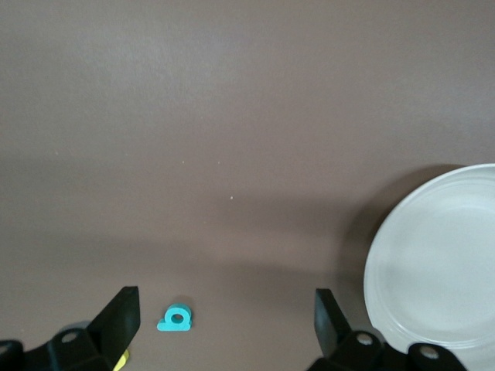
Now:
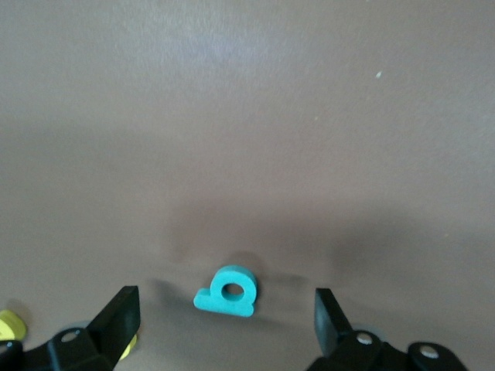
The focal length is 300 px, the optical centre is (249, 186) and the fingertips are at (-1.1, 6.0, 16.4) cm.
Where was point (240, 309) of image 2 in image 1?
[182, 327]
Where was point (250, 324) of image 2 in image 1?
[190, 334]
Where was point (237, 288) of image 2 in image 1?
[179, 316]
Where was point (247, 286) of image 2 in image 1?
[185, 315]
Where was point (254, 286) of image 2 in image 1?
[188, 314]
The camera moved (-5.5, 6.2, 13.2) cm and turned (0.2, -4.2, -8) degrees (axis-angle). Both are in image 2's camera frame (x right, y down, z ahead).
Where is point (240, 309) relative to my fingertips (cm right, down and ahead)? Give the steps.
In image 1: (182, 327)
Lens distortion: small
With the camera's turn undone = (182, 327) rotated by (-0.2, 4.2, 8) degrees = (186, 317)
Parallax in x = 186 - 240 = -54 px
Pixels from centre = 186 - 249 = -63 px
Depth = (focal length * move right - pixels from centre * move ahead) / parallax = (300 * (-5.5) - (-63) * 13.2) / (-54) = (-1650 - (-831.6)) / (-54) = -818.4 / (-54) = 15.2 cm
Right of the camera = (x - centre x) * depth / focal length = (240 - 249) * 15.2 / 300 = -0.5 cm
Down from the camera = (y - centre y) * depth / focal length = (309 - 186) * 15.2 / 300 = 6.2 cm
Offset = (right, down, depth) - fingertips = (-0.5, 6.2, 15.2) - (-1.1, 6.0, 16.4) = (0.6, 0.2, -1.2) cm
If I closed now, would that point be between the fingertips? yes
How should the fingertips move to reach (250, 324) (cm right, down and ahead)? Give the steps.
In image 1: (190, 334)
Lens distortion: small
With the camera's turn undone = (190, 334) rotated by (-0.2, 4.2, 8) degrees = (193, 325)
Parallax in x = 193 - 250 = -57 px
Pixels from centre = 193 - 249 = -56 px
Depth = (focal length * move right - pixels from centre * move ahead) / parallax = (300 * (-5.5) - (-56) * 13.2) / (-57) = (-1650 - (-739.2)) / (-57) = -910.8 / (-57) = 16.0 cm
Right of the camera = (x - centre x) * depth / focal length = (250 - 249) * 16.0 / 300 = 0.1 cm
Down from the camera = (y - centre y) * depth / focal length = (324 - 186) * 16.0 / 300 = 7.4 cm
Offset = (right, down, depth) - fingertips = (0.1, 7.4, 16.0) - (-1.1, 6.0, 16.4) = (1.2, 1.4, -0.4) cm
If I closed now, would that point be between the fingertips? maybe
